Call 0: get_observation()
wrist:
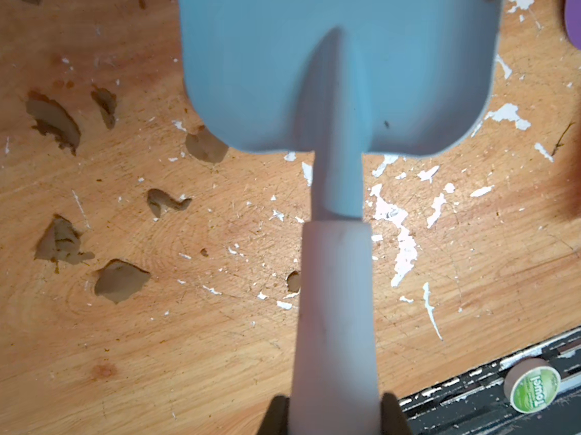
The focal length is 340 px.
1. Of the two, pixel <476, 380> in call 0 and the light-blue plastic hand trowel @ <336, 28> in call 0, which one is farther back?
Pixel <476, 380> in call 0.
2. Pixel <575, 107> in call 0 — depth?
About 20.3 cm.
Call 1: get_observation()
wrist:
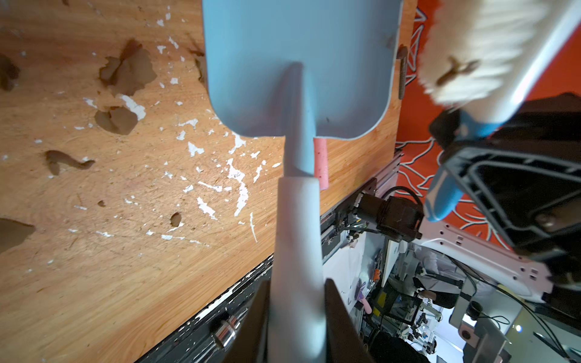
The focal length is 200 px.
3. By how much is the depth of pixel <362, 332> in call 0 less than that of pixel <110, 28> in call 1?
6.8 cm.
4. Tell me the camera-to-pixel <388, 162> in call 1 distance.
About 63.4 cm.
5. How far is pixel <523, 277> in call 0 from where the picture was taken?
About 23.8 cm.
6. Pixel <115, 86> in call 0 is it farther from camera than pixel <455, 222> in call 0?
No.
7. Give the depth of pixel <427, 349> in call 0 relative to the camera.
About 25.3 cm.
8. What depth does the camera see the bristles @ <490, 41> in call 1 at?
About 6.3 cm.
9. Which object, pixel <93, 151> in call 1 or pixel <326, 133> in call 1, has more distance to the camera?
Pixel <93, 151> in call 1.
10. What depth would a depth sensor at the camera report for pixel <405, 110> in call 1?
About 66.3 cm.
